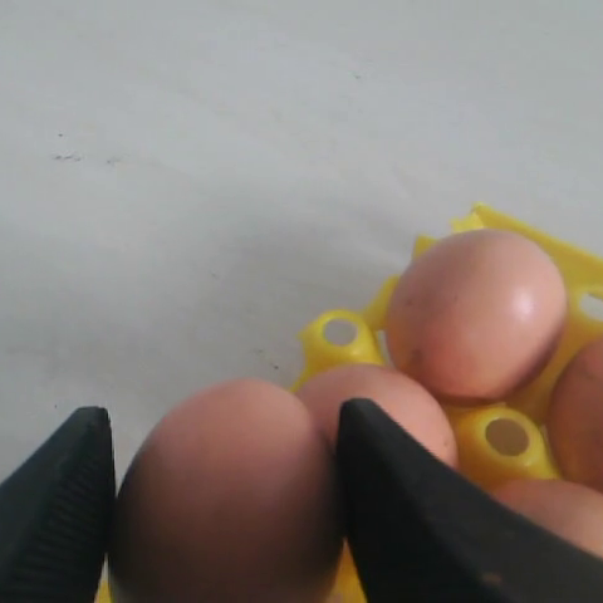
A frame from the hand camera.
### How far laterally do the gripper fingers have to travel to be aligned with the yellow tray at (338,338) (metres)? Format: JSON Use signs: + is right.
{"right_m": 0.034}

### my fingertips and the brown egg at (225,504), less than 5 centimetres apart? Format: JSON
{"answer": true}

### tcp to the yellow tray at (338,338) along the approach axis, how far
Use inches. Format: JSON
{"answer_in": 2.2}

